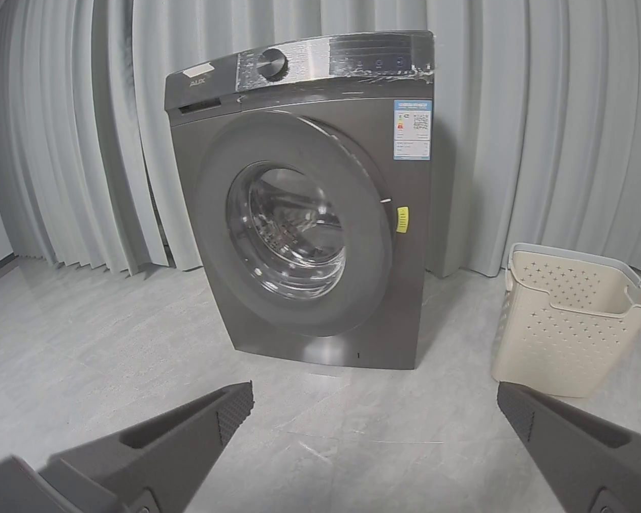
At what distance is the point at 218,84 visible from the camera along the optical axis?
48.1 centimetres

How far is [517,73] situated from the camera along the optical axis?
2.218ft

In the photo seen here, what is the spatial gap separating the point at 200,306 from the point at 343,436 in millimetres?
866

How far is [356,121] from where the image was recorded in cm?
45.1

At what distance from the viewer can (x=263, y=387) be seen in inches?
29.39

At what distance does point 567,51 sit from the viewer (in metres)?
0.552

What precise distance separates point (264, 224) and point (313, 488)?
630 millimetres

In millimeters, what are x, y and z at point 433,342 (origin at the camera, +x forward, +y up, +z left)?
(807, -291, -370)

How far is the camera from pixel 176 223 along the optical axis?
1.356 metres

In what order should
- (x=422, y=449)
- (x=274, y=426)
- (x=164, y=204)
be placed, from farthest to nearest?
(x=164, y=204) > (x=274, y=426) > (x=422, y=449)

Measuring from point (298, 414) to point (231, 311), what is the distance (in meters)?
0.349

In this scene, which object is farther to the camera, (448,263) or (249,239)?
(448,263)

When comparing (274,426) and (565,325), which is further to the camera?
(274,426)

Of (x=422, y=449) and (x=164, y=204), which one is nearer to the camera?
(x=422, y=449)

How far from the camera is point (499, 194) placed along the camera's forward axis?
3.026 ft

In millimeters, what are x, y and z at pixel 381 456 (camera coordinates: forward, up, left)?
(513, -468, -124)

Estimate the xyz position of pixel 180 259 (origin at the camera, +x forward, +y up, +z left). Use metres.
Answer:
(1.436, -0.019, 0.790)

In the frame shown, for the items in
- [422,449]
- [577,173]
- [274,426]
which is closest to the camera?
[422,449]

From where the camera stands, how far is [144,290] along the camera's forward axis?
4.411 ft

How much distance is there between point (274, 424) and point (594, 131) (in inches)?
61.46

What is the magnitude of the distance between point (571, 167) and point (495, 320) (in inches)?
29.27

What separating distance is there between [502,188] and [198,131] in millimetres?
1082

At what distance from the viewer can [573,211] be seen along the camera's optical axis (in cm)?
82.6
